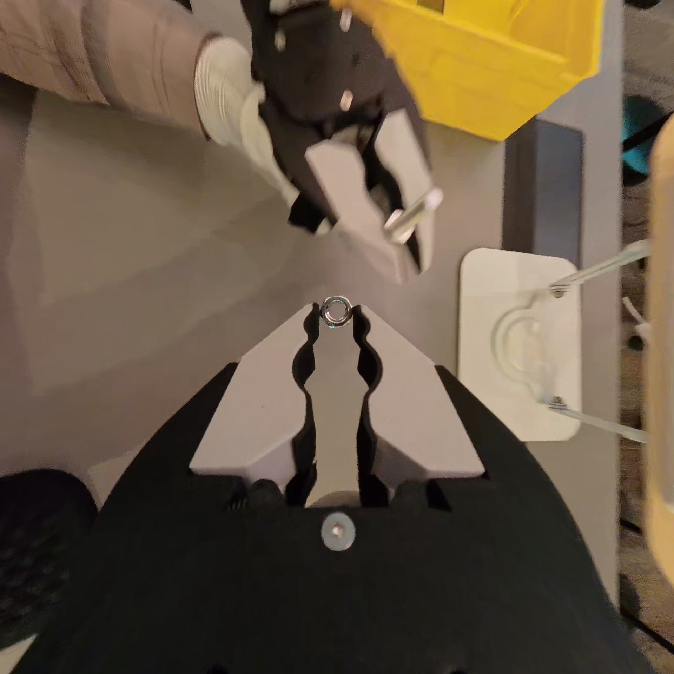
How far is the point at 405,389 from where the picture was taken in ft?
0.279

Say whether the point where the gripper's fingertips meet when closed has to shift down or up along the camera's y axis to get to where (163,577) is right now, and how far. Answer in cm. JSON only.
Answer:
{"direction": "down", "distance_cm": 5.2}

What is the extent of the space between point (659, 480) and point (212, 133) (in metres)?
0.393

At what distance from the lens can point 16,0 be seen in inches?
7.15

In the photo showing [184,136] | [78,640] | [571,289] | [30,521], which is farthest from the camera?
[571,289]

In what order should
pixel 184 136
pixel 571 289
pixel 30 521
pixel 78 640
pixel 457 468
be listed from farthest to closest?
pixel 571 289 > pixel 184 136 > pixel 30 521 > pixel 457 468 > pixel 78 640

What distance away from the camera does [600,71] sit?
394 millimetres

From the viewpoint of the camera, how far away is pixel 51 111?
0.862 feet

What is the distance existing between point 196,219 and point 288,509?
0.304m

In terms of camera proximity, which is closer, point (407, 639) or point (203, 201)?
point (407, 639)

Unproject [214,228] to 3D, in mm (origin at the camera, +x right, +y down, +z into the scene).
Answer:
(-124, -110, 286)

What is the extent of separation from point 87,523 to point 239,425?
283 mm

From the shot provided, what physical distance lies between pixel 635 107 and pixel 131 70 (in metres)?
2.020

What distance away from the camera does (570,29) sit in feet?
0.931

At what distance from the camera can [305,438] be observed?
0.071 metres

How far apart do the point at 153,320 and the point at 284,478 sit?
261 millimetres

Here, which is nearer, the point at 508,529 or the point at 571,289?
the point at 508,529

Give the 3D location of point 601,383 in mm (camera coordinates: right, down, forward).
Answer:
(341, 60, 365)

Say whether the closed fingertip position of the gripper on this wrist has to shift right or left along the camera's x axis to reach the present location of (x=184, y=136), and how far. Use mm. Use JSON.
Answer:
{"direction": "left", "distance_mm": 154}

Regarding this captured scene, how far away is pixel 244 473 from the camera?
0.063 meters

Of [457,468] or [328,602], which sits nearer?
[328,602]

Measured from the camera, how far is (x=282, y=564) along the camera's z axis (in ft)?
0.150

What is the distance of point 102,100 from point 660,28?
8.442 ft

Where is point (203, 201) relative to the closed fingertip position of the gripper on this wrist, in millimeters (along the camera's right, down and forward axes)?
(-135, -122, 132)

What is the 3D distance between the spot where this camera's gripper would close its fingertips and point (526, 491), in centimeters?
11.2

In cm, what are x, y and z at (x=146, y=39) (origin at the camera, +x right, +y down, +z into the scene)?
(-12.5, -19.5, 18.5)

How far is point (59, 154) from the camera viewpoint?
26.2 cm
